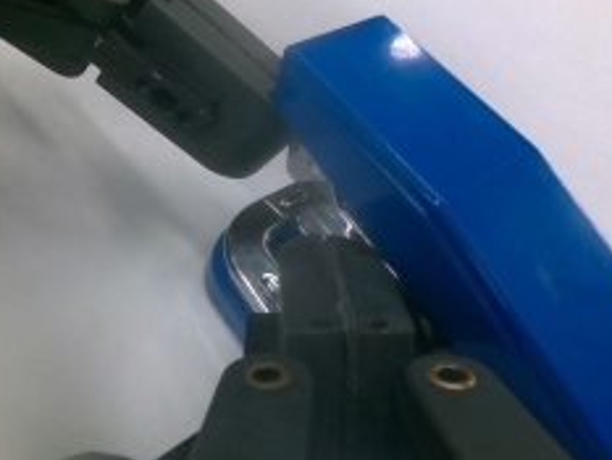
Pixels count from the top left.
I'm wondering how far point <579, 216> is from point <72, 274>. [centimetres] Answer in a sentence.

From point <72, 274> to point <579, 216> it is 10.8 cm.

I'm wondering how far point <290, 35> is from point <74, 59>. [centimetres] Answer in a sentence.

From point <74, 59> to point <290, 35> it is 11.4 cm.

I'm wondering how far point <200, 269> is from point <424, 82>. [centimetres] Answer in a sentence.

From point <424, 82> to point <200, 269> it is 7.0 cm.

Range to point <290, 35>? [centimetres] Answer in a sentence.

Looking through the camera, point <290, 35> is about 20.4 cm away.

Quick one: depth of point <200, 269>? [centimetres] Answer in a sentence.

The camera is separated from point <200, 269> by 13.8 cm.

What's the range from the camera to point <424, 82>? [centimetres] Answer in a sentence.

Point <424, 82> is at a depth of 9.7 cm.

